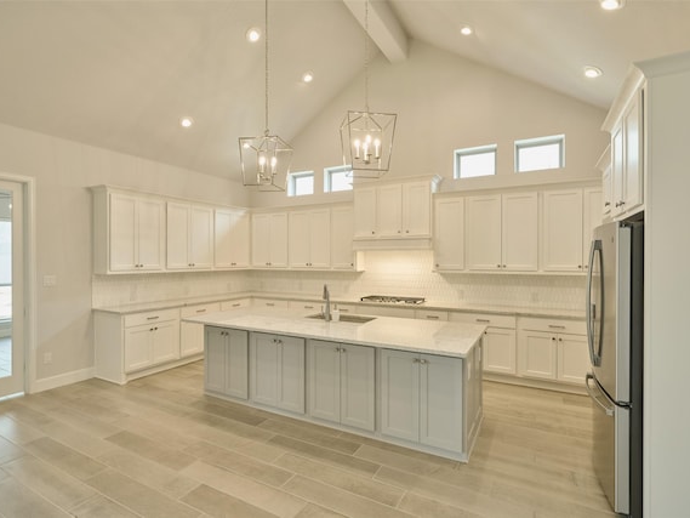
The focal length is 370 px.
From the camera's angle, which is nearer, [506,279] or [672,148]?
[672,148]

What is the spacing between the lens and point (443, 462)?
9.20ft

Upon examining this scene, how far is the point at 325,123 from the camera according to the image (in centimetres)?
658

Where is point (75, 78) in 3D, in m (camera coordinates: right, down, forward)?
(-2.91, -1.95, 3.95)

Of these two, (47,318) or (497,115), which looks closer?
(47,318)

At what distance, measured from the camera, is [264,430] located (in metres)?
3.30

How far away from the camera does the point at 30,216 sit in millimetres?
4177

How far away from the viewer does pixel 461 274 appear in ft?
17.8

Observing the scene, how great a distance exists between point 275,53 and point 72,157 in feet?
9.69

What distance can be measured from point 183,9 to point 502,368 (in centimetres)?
544

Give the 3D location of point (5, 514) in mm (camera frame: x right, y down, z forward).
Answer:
(-2050, 1545, 2190)

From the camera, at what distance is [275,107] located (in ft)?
19.5

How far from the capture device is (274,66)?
5.25m

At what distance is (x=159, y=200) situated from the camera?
210 inches

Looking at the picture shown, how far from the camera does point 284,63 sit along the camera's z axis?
5.30 meters

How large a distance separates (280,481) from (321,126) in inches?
221

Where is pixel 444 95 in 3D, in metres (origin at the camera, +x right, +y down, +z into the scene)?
(1.46, -2.41, 5.54)

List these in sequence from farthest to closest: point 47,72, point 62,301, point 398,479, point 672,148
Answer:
point 62,301, point 47,72, point 398,479, point 672,148

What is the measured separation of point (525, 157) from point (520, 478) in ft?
13.2

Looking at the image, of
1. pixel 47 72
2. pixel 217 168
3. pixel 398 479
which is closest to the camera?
pixel 398 479

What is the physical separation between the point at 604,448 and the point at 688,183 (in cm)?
166

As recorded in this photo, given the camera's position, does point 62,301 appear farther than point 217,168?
No

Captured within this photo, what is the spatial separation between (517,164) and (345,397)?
3.92 meters
